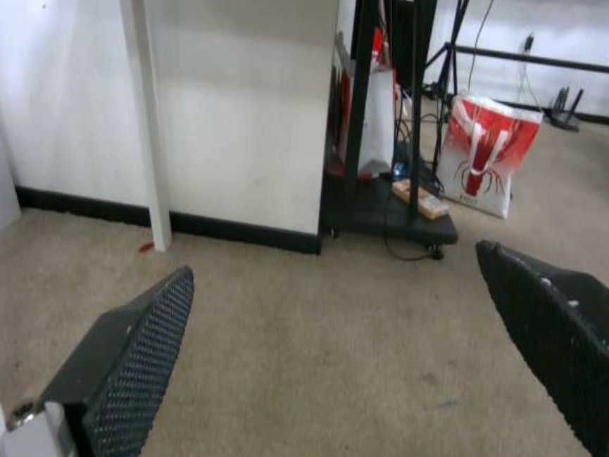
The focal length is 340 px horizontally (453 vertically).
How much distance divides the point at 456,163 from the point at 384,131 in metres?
0.383

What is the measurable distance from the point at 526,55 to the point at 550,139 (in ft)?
1.662

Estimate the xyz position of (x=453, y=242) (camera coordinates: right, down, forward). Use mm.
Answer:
(437, 32, 1000)

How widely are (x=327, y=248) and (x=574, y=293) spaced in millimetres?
931

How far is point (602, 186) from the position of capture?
5.485 ft

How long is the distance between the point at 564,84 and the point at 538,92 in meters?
0.185

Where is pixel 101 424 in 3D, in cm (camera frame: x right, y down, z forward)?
(-4.1, 3.0, 6.8)

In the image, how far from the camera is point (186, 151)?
2.987ft

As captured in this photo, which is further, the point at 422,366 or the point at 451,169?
the point at 451,169

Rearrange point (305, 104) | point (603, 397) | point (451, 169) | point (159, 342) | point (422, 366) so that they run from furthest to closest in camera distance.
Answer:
point (451, 169)
point (305, 104)
point (422, 366)
point (159, 342)
point (603, 397)

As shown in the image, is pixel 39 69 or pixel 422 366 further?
pixel 39 69

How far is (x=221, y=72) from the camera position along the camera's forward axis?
32.63 inches

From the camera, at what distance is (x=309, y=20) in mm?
772

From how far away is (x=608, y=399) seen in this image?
65mm

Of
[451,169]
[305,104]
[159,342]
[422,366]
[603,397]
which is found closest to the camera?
[603,397]

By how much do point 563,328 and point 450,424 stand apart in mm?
643

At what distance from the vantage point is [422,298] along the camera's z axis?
0.891 m

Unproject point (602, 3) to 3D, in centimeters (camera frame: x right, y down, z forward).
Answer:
(210.9, -119.8, 243.2)

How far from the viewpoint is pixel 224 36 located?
79.9 centimetres

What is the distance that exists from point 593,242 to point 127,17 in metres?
1.549

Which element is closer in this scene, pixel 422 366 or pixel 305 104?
pixel 422 366

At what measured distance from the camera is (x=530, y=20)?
8.244 ft

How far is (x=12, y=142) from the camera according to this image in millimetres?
946
